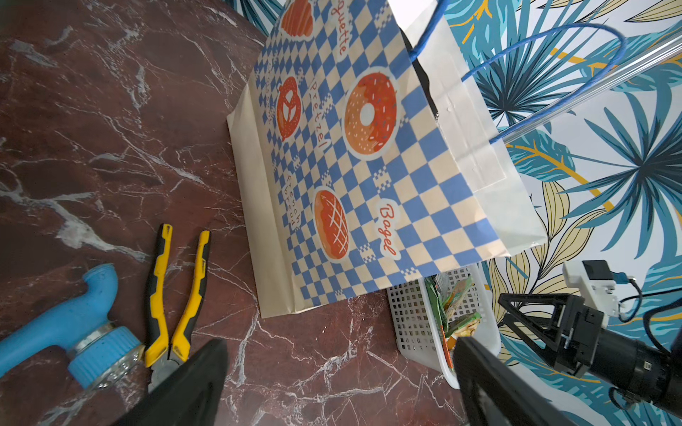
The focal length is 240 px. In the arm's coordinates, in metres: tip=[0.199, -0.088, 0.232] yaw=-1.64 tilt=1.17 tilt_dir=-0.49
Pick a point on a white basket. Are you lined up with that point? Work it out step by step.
White basket: pixel (420, 347)
Going straight down, the gripper lands at: (184, 355)
Offset right in the image ≈ 0.324 m
Offset up in the image ≈ 0.012 m
Image right, in the arm's axes = (cos(yaw), sin(yaw)) = (cos(-1.64), sin(-1.64)) = (-0.069, -0.998)
Image up, in the arm's axes = (-sin(yaw), cos(yaw)) = (0.998, -0.069)
Move = offset right * image right + offset up * image up = 0.324 * (-0.069, -0.998) + 0.012 * (0.998, -0.069) = (-0.010, -0.324) m
Target = tip + move = (0.199, -0.088) + (-0.010, -0.324) = (0.189, -0.412) m
Distance to move = sqrt((-0.010)^2 + (-0.324)^2) = 0.324 m
Lined up (within 0.02 m)? 0.324 >= 0.02, so no
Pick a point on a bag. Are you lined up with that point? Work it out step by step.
Bag: pixel (366, 210)
Going straight down, the gripper lands at: (184, 355)
Offset right in the image ≈ 0.031 m
Offset up in the image ≈ 0.074 m
Image right, in the arm's axes = (cos(yaw), sin(yaw)) = (cos(-1.64), sin(-1.64)) = (-0.069, -0.998)
Image up, in the arm's axes = (-sin(yaw), cos(yaw)) = (0.998, -0.069)
Move = offset right * image right + offset up * image up = 0.031 * (-0.069, -0.998) + 0.074 * (0.998, -0.069) = (0.072, -0.036) m
Target = tip + move = (0.199, -0.088) + (0.072, -0.036) = (0.271, -0.124) m
Distance to move = sqrt(0.072^2 + (-0.036)^2) = 0.080 m
Lined up (within 0.02 m)? 0.080 >= 0.02, so no
